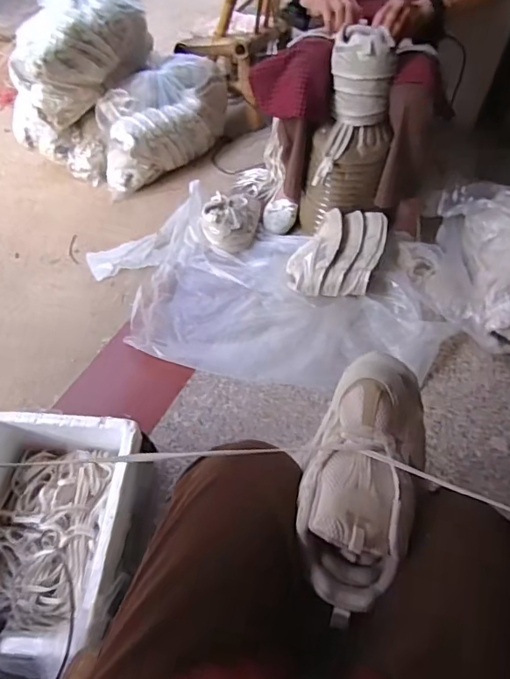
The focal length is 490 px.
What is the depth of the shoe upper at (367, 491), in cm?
48.5
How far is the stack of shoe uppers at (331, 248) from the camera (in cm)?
118.6
